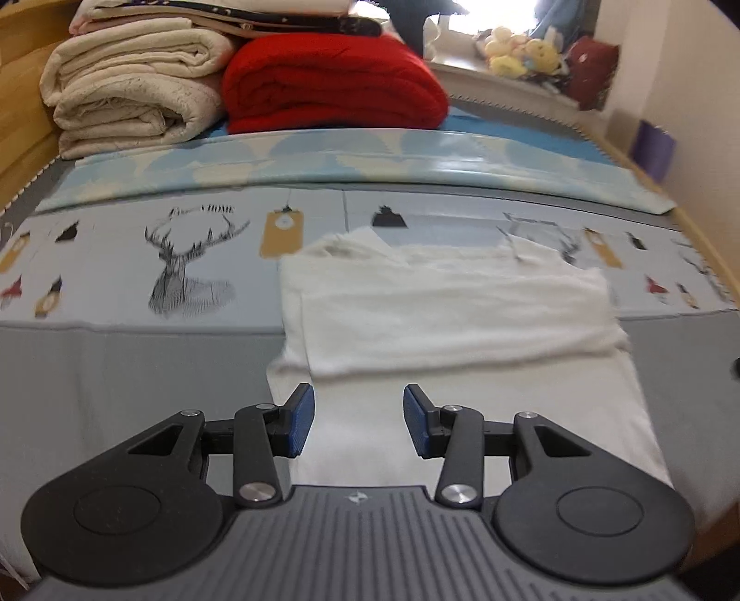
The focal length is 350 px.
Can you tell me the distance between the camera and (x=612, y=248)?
576 mm

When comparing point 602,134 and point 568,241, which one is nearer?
point 568,241

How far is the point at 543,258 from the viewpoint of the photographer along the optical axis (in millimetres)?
501

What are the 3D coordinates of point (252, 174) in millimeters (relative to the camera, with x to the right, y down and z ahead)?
(-208, -256, 600)

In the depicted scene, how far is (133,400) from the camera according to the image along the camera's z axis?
302mm

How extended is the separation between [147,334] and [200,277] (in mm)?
109

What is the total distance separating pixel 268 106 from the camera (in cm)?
71.5

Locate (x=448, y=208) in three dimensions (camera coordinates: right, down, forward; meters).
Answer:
(0.154, -0.181, 0.587)

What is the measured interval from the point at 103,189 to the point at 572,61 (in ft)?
6.10

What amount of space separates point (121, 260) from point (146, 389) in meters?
0.25

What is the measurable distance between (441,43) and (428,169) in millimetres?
1524

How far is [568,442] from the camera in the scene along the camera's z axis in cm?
7.6

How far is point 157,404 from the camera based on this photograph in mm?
305

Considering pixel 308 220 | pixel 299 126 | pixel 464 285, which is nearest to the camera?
pixel 464 285

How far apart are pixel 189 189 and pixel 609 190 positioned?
106.3 centimetres

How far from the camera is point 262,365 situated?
1.153 feet

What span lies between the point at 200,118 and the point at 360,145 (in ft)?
1.29

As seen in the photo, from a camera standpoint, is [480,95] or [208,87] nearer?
[208,87]

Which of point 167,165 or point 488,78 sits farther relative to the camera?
point 488,78

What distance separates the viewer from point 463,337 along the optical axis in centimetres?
39.0

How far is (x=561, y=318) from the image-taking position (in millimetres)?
420

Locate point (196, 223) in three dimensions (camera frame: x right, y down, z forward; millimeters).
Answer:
(-267, -138, 503)

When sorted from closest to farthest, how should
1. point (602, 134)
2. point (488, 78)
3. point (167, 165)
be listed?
point (167, 165) → point (488, 78) → point (602, 134)
